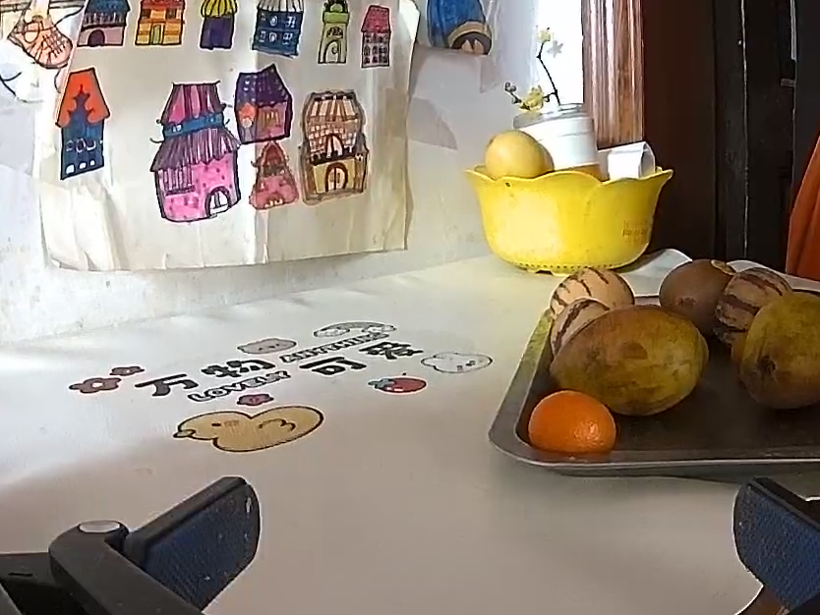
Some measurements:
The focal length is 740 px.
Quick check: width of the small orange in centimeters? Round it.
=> 3 cm
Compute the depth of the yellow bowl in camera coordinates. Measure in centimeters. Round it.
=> 67 cm
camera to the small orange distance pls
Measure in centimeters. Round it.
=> 27 cm
